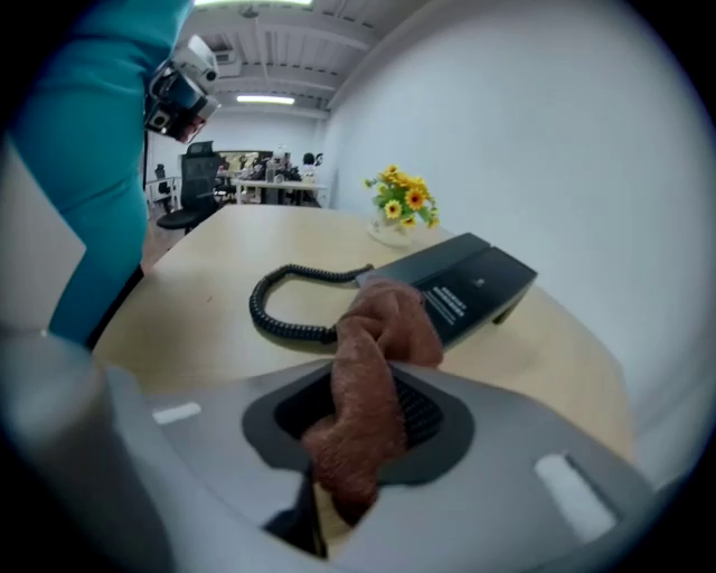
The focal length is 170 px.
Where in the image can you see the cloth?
[376,340]

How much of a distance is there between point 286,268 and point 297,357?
12.2 cm

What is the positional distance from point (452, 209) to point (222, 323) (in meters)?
0.998

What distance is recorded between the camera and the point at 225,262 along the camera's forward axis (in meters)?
0.211

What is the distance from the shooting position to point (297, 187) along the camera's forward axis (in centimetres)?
127.7

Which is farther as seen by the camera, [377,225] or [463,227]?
[463,227]

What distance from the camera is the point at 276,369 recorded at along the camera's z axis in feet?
0.360

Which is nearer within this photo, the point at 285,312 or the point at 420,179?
the point at 285,312

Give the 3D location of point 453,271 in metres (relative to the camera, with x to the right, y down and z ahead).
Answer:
(0.107, -0.011, 0.175)

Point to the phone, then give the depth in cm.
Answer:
(463,281), 16.0 cm

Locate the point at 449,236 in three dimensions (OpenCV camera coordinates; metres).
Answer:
(0.409, -0.199, 0.695)

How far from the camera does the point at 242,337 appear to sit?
0.124 metres

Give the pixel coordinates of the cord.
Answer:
(260, 311)

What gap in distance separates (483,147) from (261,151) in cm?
511.4

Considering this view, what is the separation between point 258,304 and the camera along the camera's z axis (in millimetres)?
148

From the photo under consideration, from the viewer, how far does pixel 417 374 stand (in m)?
0.084

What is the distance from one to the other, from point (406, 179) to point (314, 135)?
17.284 feet

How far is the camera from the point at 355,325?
11.0 cm

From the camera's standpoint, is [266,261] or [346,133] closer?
[266,261]

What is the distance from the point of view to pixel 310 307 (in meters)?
0.174
